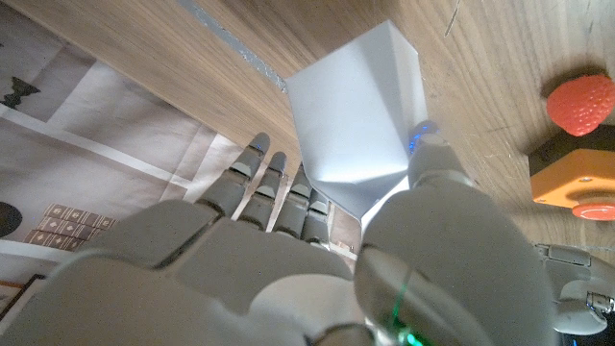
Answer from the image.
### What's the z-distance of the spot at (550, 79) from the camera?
around 20.6cm

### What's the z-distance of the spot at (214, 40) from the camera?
around 26.9cm

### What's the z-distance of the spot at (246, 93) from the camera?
around 34.1cm

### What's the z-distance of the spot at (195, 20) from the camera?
around 25.2cm

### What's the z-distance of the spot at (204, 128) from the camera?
around 47.5cm

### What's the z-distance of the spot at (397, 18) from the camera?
around 19.6cm

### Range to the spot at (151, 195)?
around 41.4cm

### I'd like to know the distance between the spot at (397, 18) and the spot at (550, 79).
around 15.7cm

